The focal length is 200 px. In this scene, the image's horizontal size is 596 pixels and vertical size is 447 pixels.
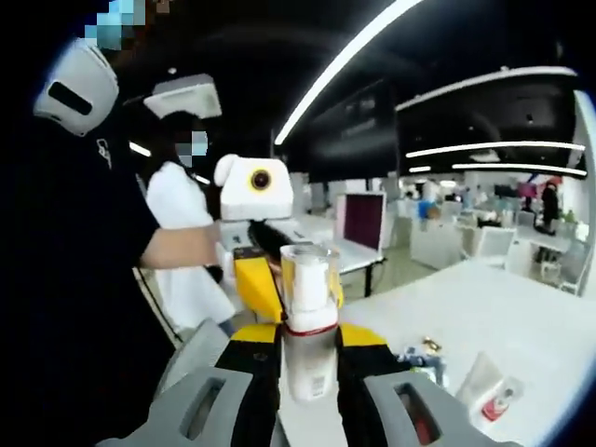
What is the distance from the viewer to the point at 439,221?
2432 mm

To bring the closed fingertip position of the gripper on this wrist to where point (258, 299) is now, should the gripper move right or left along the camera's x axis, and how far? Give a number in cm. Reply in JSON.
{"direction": "left", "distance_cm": 3.9}

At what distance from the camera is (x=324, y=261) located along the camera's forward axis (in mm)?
88

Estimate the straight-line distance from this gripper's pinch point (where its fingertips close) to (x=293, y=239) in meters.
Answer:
0.07

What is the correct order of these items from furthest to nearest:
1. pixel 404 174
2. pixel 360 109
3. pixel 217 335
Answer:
pixel 404 174 > pixel 360 109 > pixel 217 335

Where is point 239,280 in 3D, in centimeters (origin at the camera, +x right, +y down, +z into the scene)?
(-4.3, 2.9, 11.4)

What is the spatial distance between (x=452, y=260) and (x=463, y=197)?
2740mm

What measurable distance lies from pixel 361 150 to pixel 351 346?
68.8 centimetres

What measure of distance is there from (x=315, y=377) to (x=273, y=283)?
60mm

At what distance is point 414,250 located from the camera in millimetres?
2805

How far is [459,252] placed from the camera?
2087 mm

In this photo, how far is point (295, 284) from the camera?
0.09 m

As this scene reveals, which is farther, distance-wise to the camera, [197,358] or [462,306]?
[462,306]

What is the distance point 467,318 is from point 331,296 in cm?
64.5

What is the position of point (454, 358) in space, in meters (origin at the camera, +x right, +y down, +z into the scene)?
(0.350, 0.301, 0.307)

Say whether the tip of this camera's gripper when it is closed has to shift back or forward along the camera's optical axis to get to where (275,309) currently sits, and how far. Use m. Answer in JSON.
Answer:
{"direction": "back", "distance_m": 0.037}

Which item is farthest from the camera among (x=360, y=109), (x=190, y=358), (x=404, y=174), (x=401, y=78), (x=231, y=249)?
(x=404, y=174)

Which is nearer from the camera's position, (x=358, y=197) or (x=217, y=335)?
(x=217, y=335)

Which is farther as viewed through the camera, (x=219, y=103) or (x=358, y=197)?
(x=219, y=103)

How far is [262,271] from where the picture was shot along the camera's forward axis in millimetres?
110

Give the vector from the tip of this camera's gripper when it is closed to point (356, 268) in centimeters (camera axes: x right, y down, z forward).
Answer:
(15.2, 6.9, 55.1)

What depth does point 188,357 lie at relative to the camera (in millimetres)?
199

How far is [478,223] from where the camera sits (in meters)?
1.88

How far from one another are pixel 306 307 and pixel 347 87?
10.446ft

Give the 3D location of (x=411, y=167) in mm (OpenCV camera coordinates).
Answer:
(2765, -1820, 4689)

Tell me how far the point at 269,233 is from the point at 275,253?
2.3cm

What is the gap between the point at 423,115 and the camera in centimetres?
284.6
